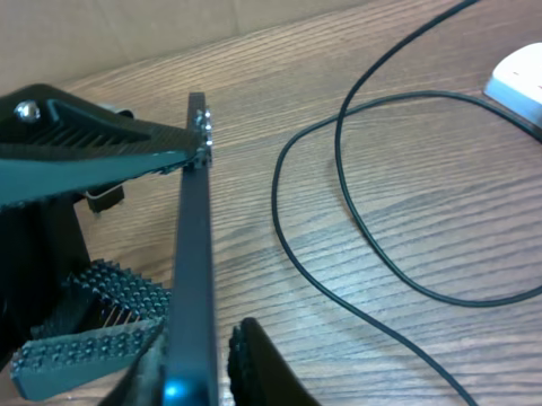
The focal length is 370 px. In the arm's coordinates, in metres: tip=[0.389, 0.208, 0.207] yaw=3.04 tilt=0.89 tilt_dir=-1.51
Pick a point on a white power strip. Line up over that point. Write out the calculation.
White power strip: pixel (535, 85)
Going straight down, the gripper lands at: (219, 335)
Offset right in the picture ≈ 0.230 m
Offset up in the picture ≈ 0.209 m
Picture right, in the arm's axes = (cos(yaw), sin(yaw)) = (cos(3.04), sin(3.04)) = (-0.995, 0.101)
Picture up, in the arm's axes = (-sin(yaw), cos(yaw)) = (-0.101, -0.995)
Move = offset right · picture right + offset up · picture up = 0.230 · (-0.995, 0.101) + 0.209 · (-0.101, -0.995) = (-0.250, -0.185) m
Goal = tip + move = (0.389, 0.208) + (-0.250, -0.185) = (0.139, 0.023) m
Distance to move = √((-0.250)² + (-0.185)²) = 0.311 m
Lined up to begin with (within 0.02 m)? 0.311 ≥ 0.02, so no
